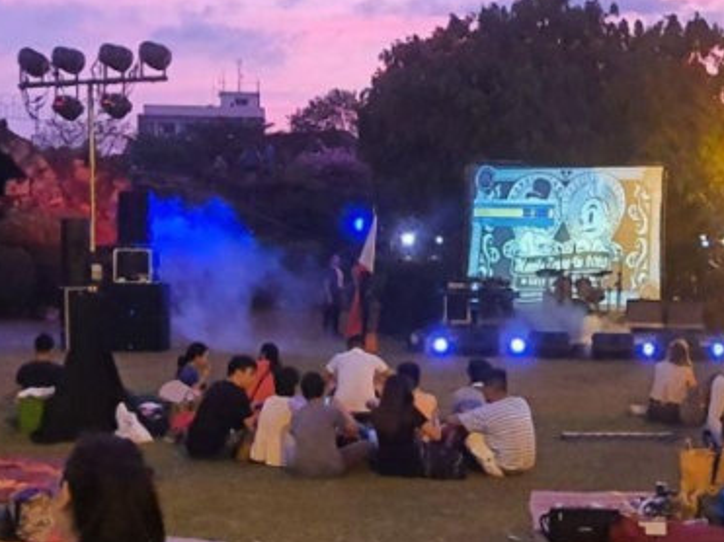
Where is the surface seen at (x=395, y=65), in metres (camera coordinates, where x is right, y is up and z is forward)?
(0.70, 4.30, 31.61)

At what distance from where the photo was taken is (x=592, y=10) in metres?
31.4

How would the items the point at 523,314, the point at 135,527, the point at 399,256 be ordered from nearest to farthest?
the point at 135,527 < the point at 523,314 < the point at 399,256

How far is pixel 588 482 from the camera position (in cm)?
1097

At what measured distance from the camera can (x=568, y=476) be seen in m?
11.2

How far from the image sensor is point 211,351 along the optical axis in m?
21.7

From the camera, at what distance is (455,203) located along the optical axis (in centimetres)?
3082

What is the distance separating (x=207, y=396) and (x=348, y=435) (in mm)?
1239

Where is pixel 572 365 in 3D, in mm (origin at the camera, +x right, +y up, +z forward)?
(2828, -1269, 20243)

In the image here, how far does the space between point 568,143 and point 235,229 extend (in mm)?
7525

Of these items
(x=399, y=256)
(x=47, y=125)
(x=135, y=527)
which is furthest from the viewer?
(x=47, y=125)

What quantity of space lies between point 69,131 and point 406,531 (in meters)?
28.0

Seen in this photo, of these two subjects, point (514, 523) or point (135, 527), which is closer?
point (135, 527)

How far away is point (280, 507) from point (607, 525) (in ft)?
7.66

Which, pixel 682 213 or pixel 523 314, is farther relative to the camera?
pixel 682 213

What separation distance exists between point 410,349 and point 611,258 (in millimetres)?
4522

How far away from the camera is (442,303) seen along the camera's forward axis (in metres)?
24.1

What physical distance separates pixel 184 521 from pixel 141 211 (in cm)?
1311

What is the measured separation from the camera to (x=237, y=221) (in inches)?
1290

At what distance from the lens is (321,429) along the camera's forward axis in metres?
11.1

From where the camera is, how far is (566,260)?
2512 cm

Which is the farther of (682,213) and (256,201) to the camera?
(256,201)

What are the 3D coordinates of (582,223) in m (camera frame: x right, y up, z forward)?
(3.68, 0.80, 25.12)
